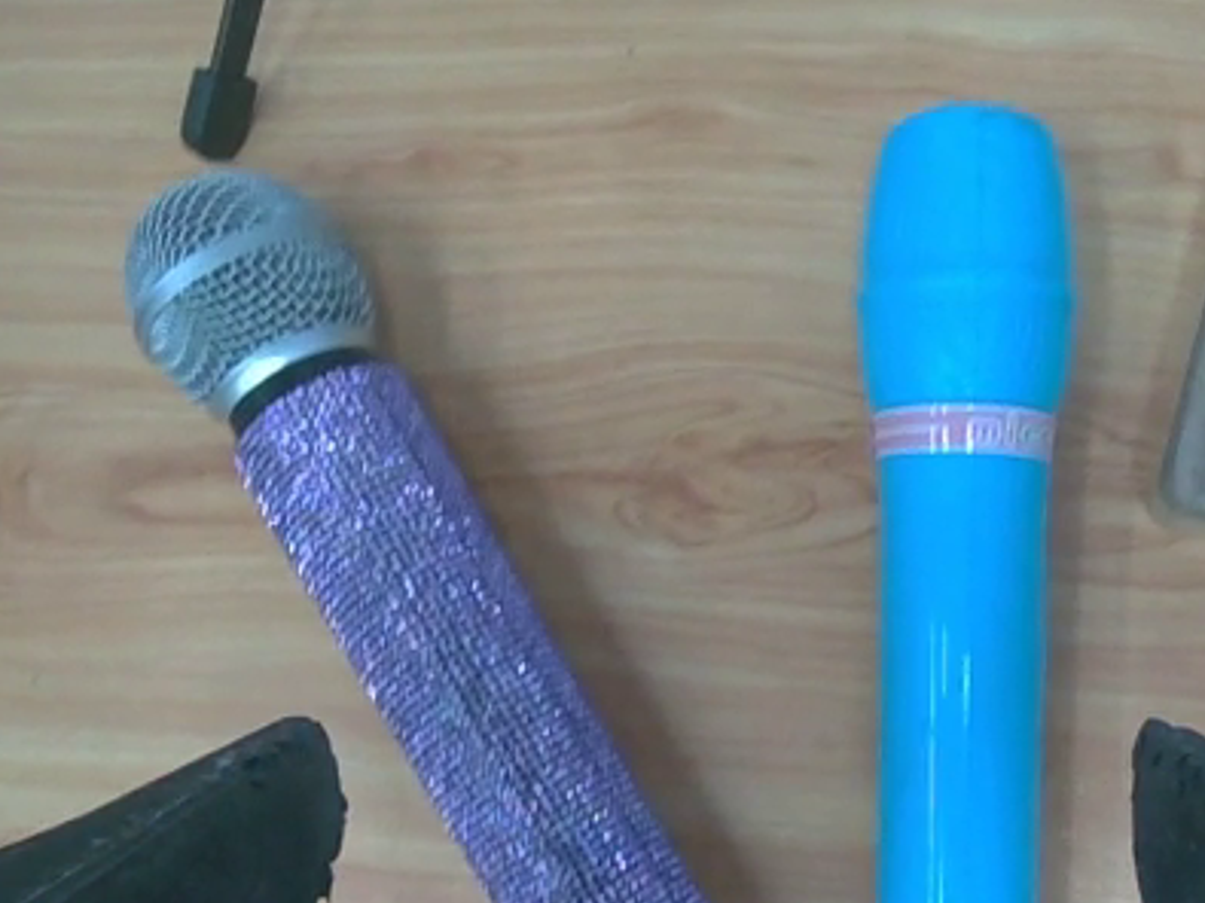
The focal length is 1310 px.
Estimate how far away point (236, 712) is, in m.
0.311
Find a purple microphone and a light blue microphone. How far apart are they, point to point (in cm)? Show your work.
Purple microphone: at (248, 294), depth ≈ 27.0 cm
Light blue microphone: at (968, 303), depth ≈ 25.5 cm
Difference in the image plane ≈ 14.7 cm
Depth difference = 27.0 − 25.5 = 1.5 cm
Distance = √(difference in the image plane² + depth difference²) = √(14.7² + 1.5²) = 14.8 cm
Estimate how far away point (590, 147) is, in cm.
31.2
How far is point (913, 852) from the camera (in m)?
0.259
